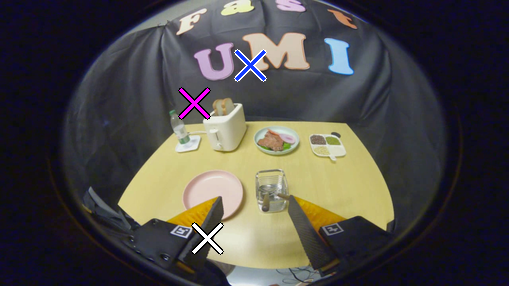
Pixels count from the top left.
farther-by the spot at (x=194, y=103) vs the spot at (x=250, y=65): 9.2 in.
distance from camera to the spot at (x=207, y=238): 2.9 in.
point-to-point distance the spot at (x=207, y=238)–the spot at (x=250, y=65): 33.4 in.
